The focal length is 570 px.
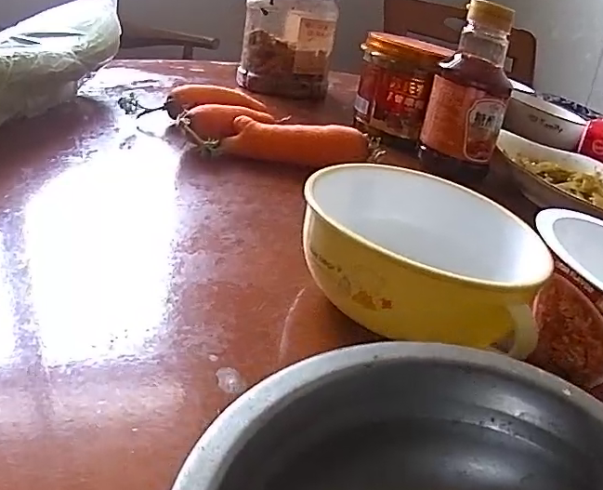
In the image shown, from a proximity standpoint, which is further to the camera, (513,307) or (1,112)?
(1,112)

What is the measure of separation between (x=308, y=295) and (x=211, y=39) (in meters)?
1.202

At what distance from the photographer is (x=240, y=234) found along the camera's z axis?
30.3 centimetres

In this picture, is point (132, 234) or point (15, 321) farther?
point (132, 234)

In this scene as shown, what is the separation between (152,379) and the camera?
0.195m

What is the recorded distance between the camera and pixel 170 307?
235 mm

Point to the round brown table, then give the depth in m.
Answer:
(63, 306), 0.224 m

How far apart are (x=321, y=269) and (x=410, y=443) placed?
9.7 cm

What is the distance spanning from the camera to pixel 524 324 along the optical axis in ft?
0.679

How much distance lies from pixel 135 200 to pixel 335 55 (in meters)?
1.288

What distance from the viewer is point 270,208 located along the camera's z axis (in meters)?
0.339

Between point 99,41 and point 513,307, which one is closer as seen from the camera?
point 513,307

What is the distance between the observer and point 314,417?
13.7 cm

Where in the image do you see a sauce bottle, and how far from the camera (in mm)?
(465, 96), 425 mm

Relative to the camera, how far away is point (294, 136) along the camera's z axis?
1.298ft

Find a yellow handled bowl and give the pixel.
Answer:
(421, 258)

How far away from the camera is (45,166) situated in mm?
359

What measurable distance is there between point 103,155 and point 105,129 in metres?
0.062

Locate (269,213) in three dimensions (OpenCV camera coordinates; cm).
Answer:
(-1.8, -1.9, 33.3)

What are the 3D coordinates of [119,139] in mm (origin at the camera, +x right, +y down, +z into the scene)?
(-135, -88, 422)
